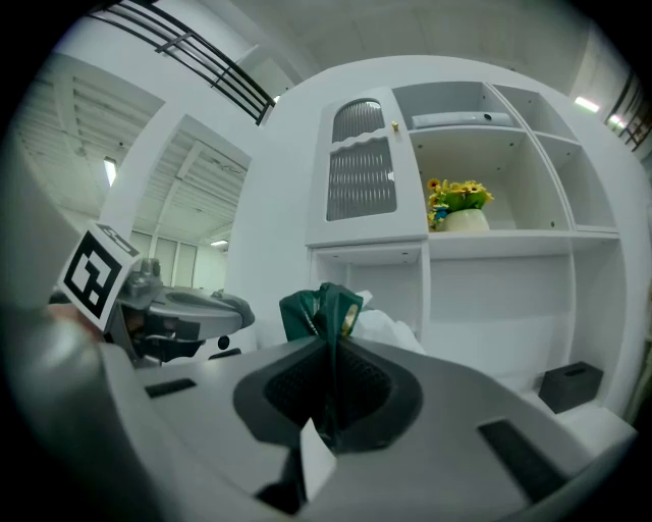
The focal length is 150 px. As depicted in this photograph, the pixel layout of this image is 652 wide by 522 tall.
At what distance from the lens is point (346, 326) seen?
0.349 ft

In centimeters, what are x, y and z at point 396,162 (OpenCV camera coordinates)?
(16.8, -24.1, 32.7)

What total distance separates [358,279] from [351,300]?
477 millimetres

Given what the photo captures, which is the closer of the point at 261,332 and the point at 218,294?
the point at 218,294

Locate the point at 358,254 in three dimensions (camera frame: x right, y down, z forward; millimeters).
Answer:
(75, -14, 393)

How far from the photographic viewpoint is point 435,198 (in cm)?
32.5

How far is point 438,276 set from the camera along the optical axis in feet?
1.473

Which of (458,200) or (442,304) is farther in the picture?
(442,304)

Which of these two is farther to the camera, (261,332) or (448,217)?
(261,332)

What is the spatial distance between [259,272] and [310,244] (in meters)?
0.645

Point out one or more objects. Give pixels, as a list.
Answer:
- green film [314,305]

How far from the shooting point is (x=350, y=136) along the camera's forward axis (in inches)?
16.24

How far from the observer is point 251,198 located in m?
1.149

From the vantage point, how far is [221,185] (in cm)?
210.6

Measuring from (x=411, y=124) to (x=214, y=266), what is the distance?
6.771m

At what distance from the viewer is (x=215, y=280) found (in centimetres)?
509.7

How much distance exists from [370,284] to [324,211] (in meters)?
0.316

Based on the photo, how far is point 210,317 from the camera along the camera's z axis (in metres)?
0.129
